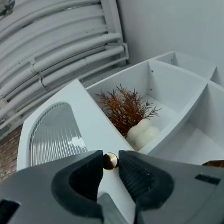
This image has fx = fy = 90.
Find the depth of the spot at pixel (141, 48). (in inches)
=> approx. 36.4 in
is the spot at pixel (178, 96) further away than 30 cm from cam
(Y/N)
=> Y
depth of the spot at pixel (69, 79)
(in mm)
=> approx. 899 mm
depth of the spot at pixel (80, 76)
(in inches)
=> approx. 36.1 in
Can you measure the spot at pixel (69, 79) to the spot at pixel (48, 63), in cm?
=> approx. 28.5 cm
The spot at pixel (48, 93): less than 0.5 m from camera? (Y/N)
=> N
